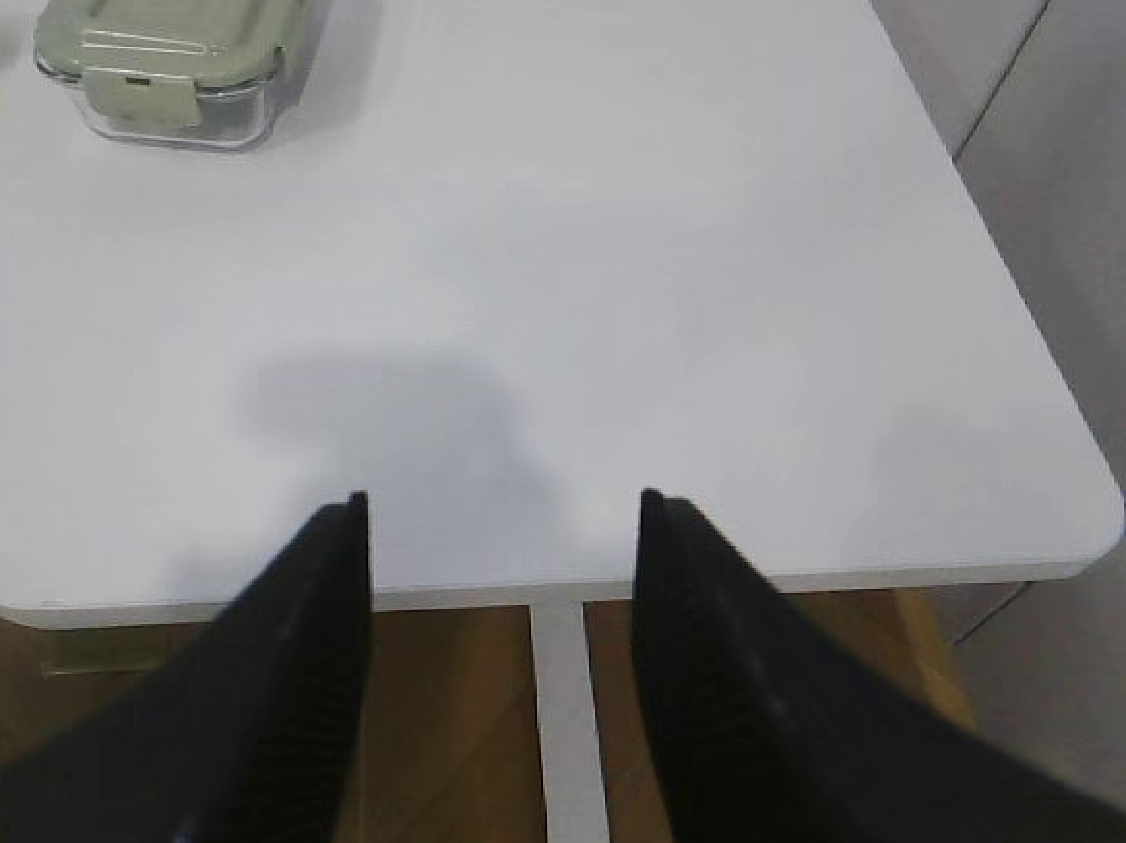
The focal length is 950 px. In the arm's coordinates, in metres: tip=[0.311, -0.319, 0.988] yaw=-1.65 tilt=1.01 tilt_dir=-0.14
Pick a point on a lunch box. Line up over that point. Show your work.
Lunch box: pixel (183, 31)
Where the gripper would land: (434, 801)
Offset right in the picture ≈ -0.112 m
Offset up in the picture ≈ 0.286 m
Picture right, in the arm's axes = (cos(yaw), sin(yaw)) = (cos(-1.65), sin(-1.65)) = (-0.079, -0.997)
Picture up, in the arm's axes = (-sin(yaw), cos(yaw)) = (0.997, -0.079)
Move = offset right × picture right + offset up × picture up = -0.112 × (-0.079, -0.997) + 0.286 × (0.997, -0.079) = (0.294, 0.089) m
New position = tip + move = (0.311, -0.319) + (0.294, 0.089) = (0.605, -0.230) m
Distance to move = √(0.294² + 0.089²) = 0.307 m
Already lined up (within 0.02 m)? 0.307 ≥ 0.02, so no
